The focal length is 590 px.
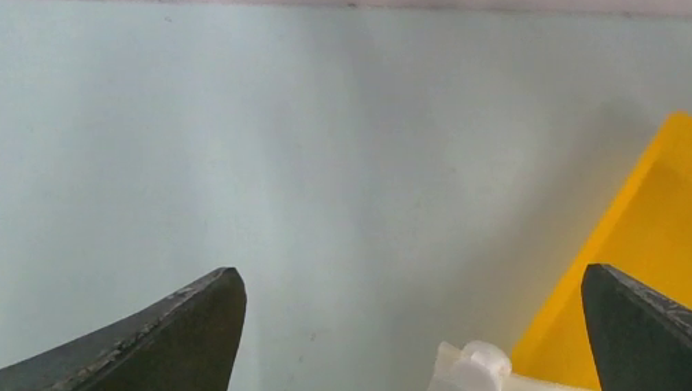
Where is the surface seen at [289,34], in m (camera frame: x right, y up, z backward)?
(-0.058, 0.169, -0.637)

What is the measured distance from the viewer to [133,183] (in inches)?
19.54

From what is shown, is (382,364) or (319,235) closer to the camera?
(382,364)

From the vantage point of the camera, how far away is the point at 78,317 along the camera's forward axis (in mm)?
423

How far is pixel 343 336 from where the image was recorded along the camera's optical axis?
1.433ft

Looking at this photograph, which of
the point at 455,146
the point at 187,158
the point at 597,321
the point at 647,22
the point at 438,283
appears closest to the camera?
the point at 597,321

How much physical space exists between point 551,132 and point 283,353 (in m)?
0.36

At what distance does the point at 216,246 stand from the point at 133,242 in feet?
0.20

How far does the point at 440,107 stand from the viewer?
60.2cm

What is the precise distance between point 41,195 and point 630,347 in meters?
0.47

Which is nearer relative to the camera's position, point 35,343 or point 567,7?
point 35,343

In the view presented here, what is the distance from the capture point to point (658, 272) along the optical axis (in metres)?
0.51

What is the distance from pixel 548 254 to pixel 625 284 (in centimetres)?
40.6

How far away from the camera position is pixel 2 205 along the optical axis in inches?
18.49

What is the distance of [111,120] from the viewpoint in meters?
0.53

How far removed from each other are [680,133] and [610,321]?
1.690 feet

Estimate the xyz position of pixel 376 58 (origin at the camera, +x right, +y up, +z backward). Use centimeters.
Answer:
(3.4, 14.6, -63.5)

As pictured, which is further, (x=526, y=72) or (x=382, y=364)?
(x=526, y=72)

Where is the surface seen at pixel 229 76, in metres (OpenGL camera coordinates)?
(-0.109, 0.115, -0.587)

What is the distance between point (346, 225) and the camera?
0.50 meters

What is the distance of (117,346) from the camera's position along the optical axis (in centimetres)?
9.6

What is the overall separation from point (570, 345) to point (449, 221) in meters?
0.14

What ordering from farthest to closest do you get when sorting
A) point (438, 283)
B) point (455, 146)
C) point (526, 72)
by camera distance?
point (526, 72)
point (455, 146)
point (438, 283)
